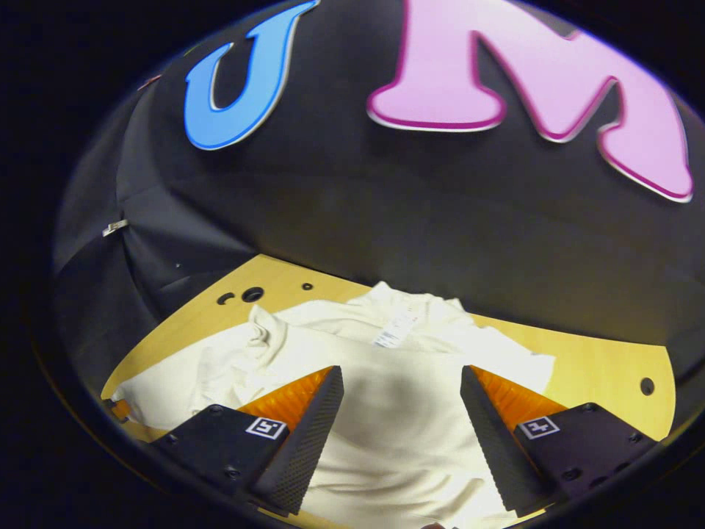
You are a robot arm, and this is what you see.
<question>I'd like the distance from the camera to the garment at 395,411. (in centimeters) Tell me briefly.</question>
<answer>23.2 centimeters, roughly.</answer>
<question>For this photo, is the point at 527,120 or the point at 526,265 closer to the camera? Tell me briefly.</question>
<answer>I'd say the point at 527,120.</answer>
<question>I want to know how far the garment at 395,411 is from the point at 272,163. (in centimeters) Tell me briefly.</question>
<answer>It's about 41.2 centimeters.</answer>
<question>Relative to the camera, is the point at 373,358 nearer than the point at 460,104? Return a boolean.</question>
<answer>False</answer>
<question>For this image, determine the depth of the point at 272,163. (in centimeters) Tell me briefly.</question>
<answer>The camera is 30.4 centimeters from the point at 272,163.</answer>
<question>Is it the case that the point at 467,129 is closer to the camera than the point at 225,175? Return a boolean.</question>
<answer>True</answer>
